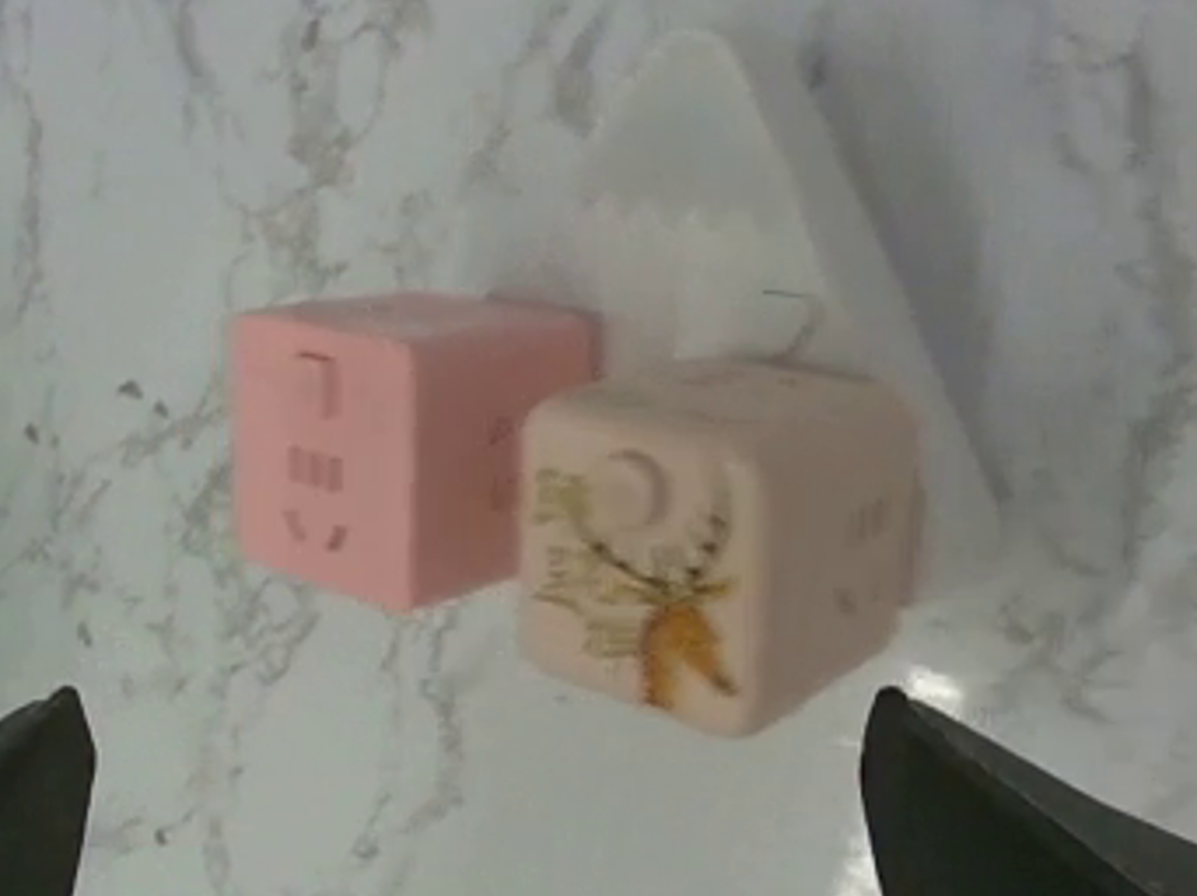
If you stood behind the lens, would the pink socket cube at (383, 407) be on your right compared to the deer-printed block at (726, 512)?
no
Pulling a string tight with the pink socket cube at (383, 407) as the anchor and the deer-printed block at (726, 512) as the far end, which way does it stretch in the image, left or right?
right
